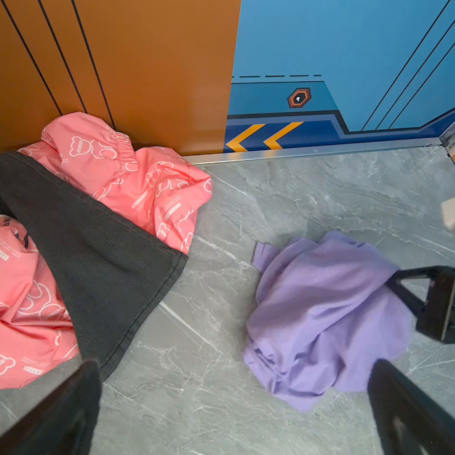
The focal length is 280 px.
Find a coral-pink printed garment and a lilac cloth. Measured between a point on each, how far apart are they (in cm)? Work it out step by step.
Coral-pink printed garment: at (144, 183), depth ≈ 46.4 cm
Lilac cloth: at (330, 321), depth ≈ 35.9 cm
Offset across the image ≈ 33.2 cm
Depth offset = 46.4 − 35.9 = 10.5 cm
Distance = √(offset across the image² + depth offset²) = √(33.2² + 10.5²) = 34.8 cm
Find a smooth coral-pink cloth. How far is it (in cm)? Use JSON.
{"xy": [13, 333], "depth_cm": 31.1}
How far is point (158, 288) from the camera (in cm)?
41.9
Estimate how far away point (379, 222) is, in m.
0.55
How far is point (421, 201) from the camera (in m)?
0.59
